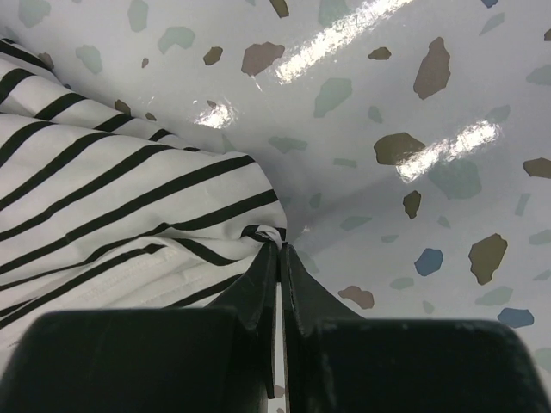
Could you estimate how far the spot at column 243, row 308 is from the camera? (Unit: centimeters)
Approximately 8 centimeters.

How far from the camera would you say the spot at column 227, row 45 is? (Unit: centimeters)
Approximately 15 centimeters.

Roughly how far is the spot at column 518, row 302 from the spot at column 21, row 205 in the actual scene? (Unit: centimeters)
Approximately 26 centimeters.

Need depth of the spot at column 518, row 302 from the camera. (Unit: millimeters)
Approximately 162 millimeters.

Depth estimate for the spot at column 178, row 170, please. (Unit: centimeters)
Approximately 17 centimeters.

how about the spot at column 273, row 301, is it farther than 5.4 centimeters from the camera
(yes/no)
Yes.

